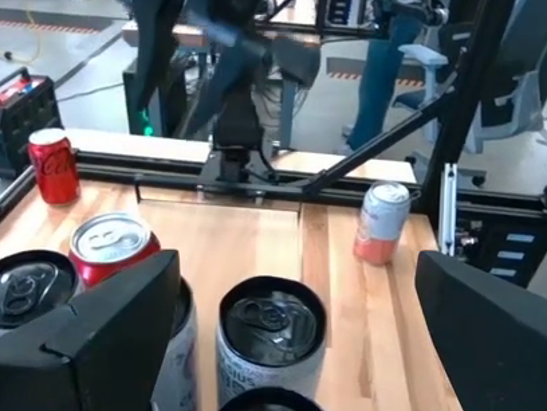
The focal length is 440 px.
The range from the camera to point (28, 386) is 0.050 m.
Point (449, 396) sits 0.518 m from the camera.
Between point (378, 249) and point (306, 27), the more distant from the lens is point (306, 27).
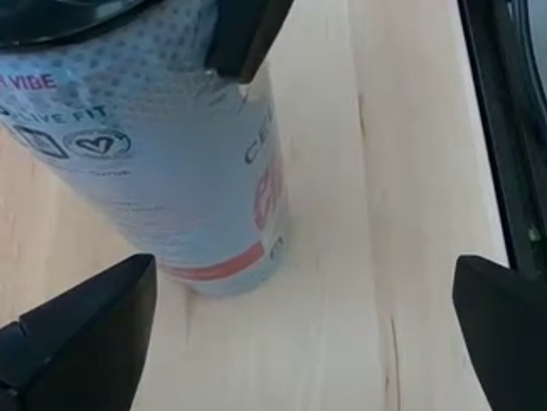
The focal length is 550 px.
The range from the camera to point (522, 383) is 0.086 m.
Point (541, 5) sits 1.262 m from the camera.
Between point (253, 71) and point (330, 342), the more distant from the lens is point (330, 342).
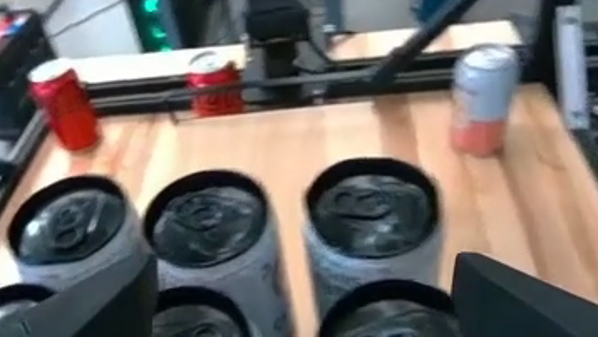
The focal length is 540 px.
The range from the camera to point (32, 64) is 2.360 m.
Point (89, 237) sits 0.220 m from the camera.
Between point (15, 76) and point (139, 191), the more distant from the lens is point (15, 76).
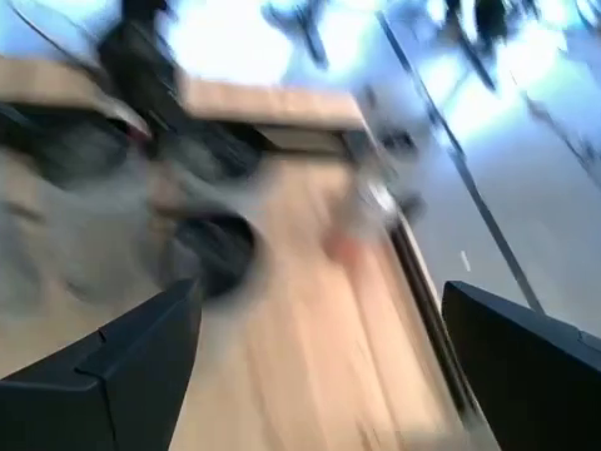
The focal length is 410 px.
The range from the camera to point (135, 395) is 0.069 m.
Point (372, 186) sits 0.510 m from the camera.
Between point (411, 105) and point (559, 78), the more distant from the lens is point (559, 78).
